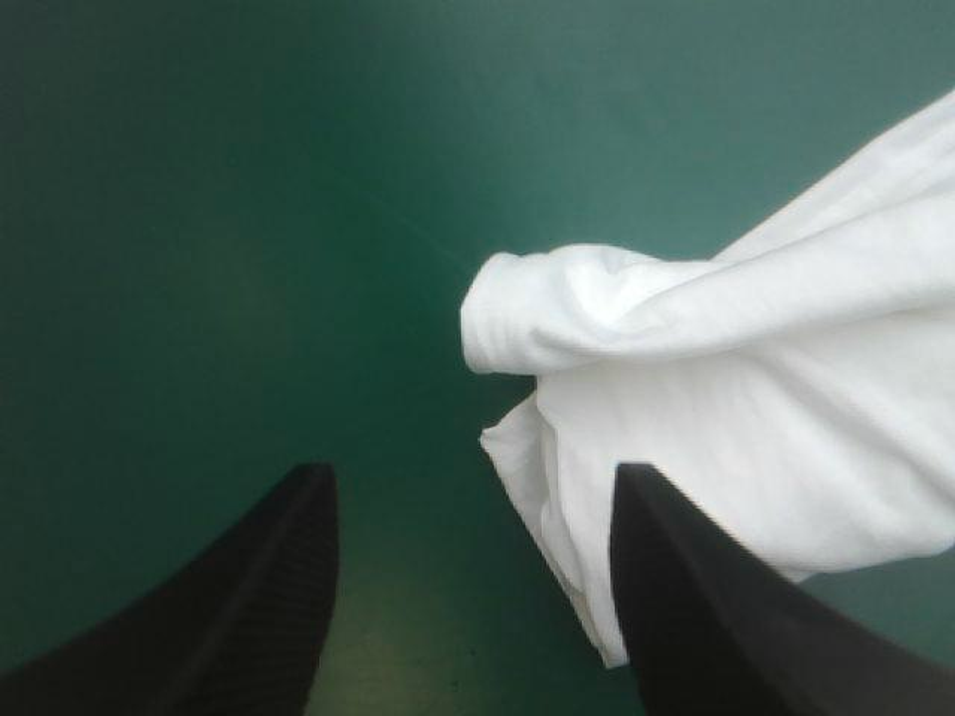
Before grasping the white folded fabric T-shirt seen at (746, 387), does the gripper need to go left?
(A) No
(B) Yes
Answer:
A
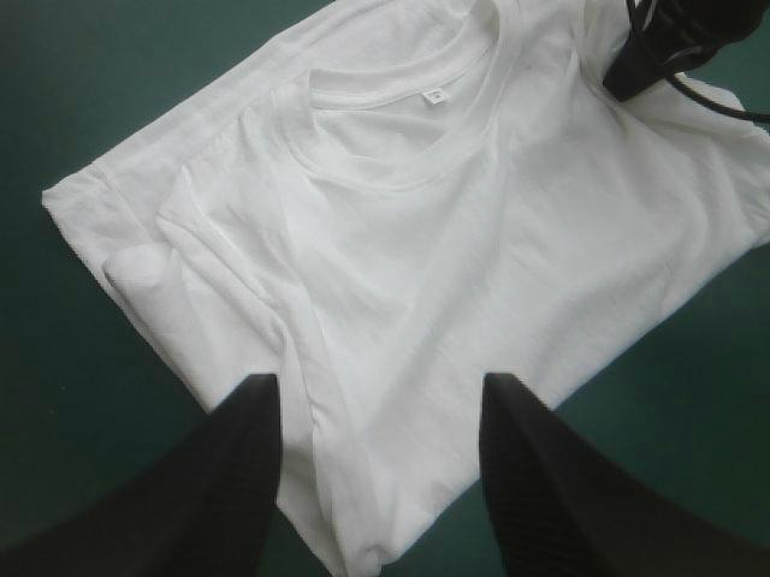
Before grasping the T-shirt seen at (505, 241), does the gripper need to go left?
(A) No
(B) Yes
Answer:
A
